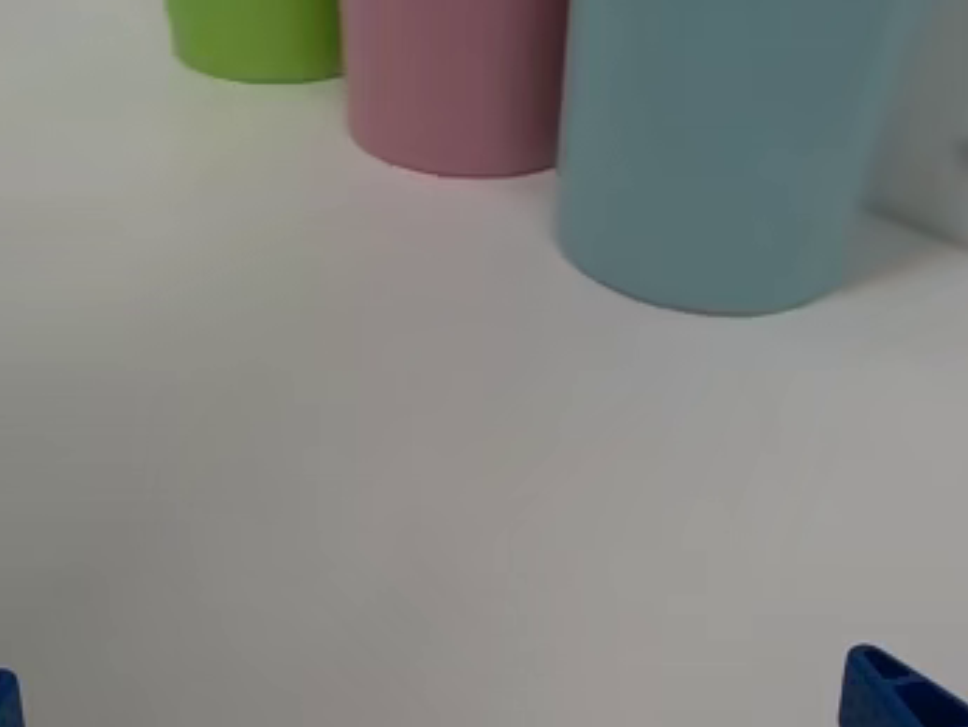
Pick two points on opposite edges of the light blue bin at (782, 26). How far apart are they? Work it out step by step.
Physical size ≈ 13.9 cm
Opposite edges: (574, 14), (910, 34)
Size in pixels = √((910 − 574)² + (34 − 14)²) = 337 px
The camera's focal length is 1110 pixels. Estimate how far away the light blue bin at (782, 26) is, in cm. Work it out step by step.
Distance = focal length × physical size ÷ size in pixels = 1110 × 13.9 ÷ 337 = 45.8 cm
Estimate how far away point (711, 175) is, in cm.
47.1
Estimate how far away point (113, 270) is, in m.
0.530
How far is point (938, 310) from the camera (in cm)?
52.3
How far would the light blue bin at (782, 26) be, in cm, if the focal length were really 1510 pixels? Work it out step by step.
Distance = focal length × physical size ÷ size in pixels = 1510 × 13.9 ÷ 337 = 62.3 cm
